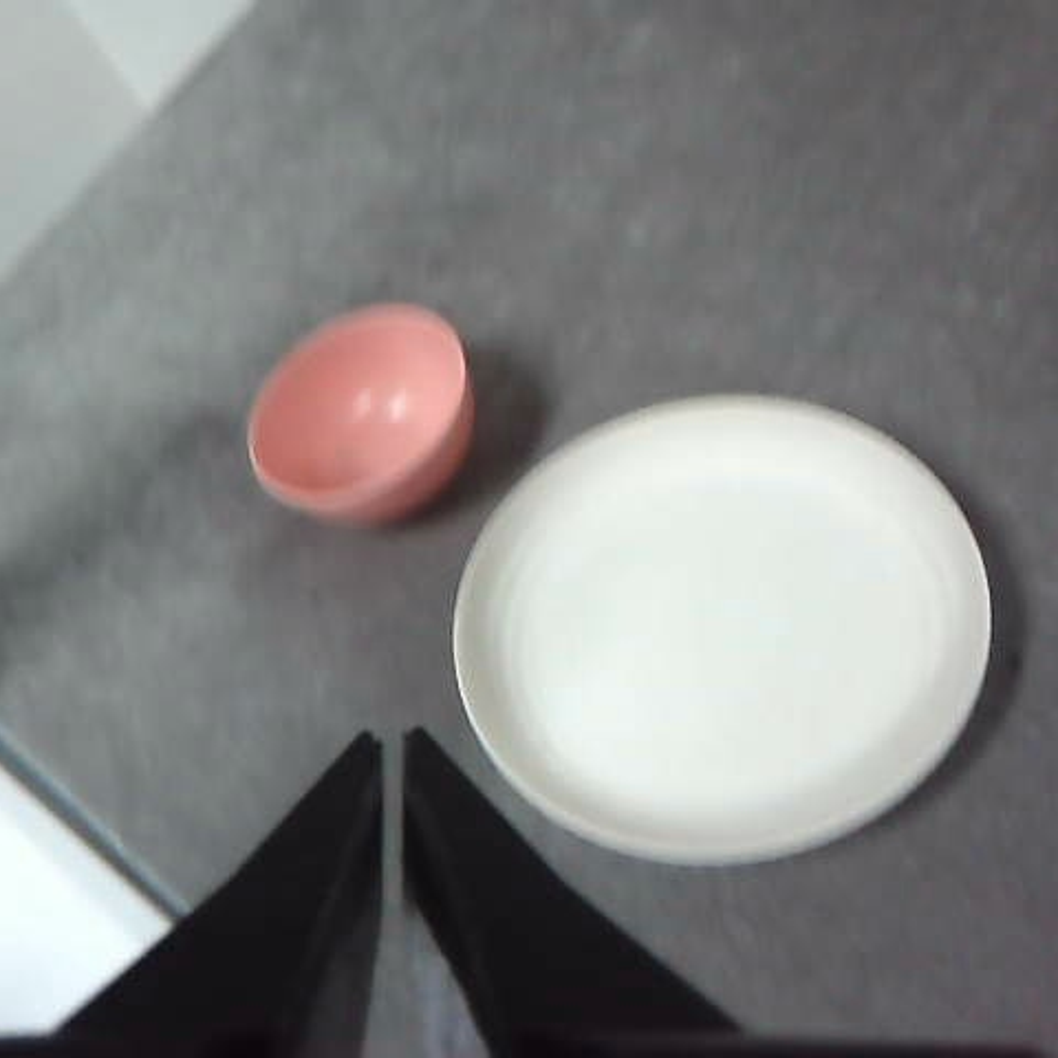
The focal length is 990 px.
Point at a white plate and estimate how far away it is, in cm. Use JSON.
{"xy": [719, 611], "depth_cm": 41.0}
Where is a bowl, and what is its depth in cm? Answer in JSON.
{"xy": [362, 417], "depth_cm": 54.9}
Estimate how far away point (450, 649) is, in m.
0.46
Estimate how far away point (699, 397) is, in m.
0.47
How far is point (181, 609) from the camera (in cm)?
54.7
